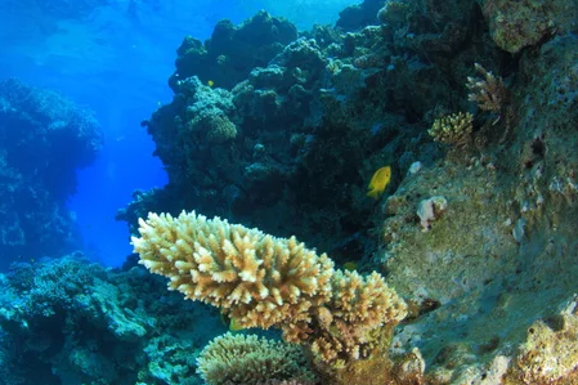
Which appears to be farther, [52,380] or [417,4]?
[52,380]

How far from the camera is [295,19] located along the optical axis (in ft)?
110

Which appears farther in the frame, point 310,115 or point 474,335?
point 310,115

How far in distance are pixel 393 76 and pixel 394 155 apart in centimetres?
142

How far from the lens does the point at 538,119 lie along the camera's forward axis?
4282 millimetres

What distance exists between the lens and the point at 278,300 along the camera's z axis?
2.85 m

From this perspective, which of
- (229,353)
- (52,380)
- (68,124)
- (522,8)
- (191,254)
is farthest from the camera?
(68,124)

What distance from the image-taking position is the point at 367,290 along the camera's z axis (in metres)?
3.04

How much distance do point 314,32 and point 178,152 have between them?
5865 mm

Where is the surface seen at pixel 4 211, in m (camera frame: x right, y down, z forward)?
(-16.88, 1.14, 24.44)

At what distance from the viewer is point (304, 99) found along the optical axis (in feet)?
35.2

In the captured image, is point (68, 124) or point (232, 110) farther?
point (68, 124)

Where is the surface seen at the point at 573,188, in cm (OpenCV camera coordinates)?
(231, -3, 377)

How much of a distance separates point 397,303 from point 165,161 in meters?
11.4

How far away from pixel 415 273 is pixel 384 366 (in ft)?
4.23

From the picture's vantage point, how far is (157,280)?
9469 mm

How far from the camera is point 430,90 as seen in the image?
255 inches

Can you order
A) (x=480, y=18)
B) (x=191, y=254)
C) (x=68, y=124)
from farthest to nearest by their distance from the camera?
1. (x=68, y=124)
2. (x=480, y=18)
3. (x=191, y=254)

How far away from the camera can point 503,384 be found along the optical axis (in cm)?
294

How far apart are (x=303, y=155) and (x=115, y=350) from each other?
5.08 m

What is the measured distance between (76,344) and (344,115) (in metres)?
6.72

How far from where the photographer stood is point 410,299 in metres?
4.13

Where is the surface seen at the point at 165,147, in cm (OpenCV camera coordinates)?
(-396, -144, 1359)
